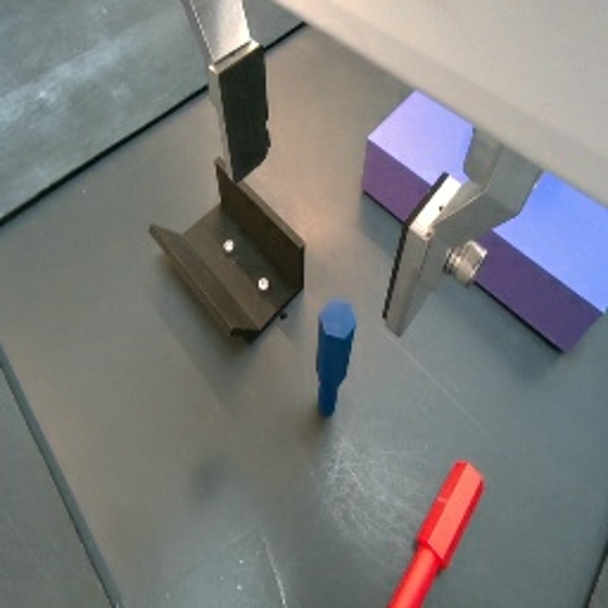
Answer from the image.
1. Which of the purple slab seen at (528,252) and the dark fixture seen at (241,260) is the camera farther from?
the dark fixture
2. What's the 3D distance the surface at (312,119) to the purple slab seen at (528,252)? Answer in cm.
27.7 centimeters
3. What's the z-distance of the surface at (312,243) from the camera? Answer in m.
0.381 meters
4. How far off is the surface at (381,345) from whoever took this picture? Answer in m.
0.330 meters
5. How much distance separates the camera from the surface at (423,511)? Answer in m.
0.272 meters
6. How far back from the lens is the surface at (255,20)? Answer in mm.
527 millimeters
